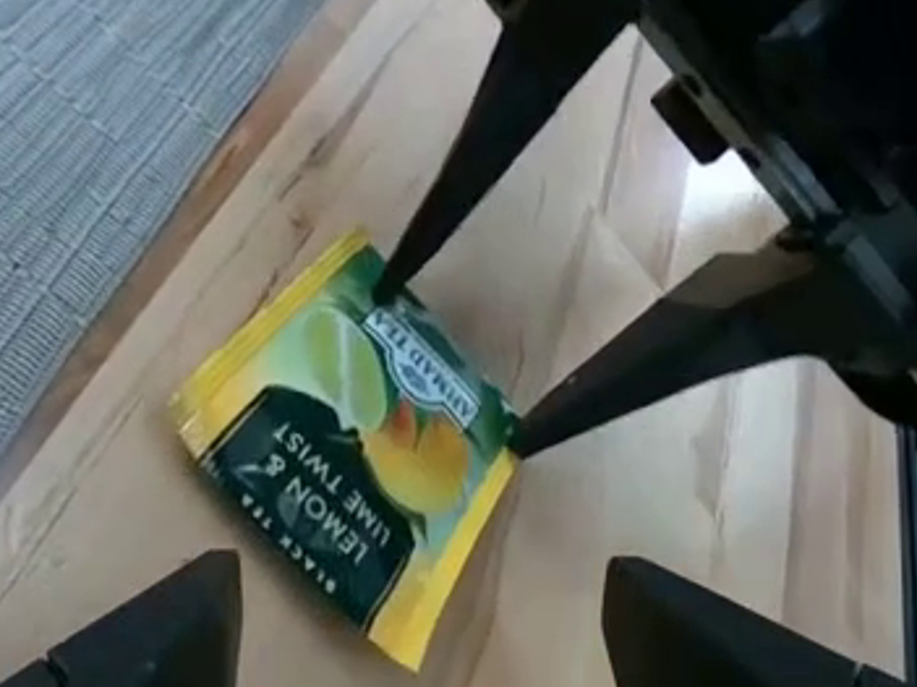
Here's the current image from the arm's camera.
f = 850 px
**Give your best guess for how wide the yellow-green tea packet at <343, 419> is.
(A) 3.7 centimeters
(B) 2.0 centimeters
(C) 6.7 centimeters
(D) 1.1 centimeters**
C

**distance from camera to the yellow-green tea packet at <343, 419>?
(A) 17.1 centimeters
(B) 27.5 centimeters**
A

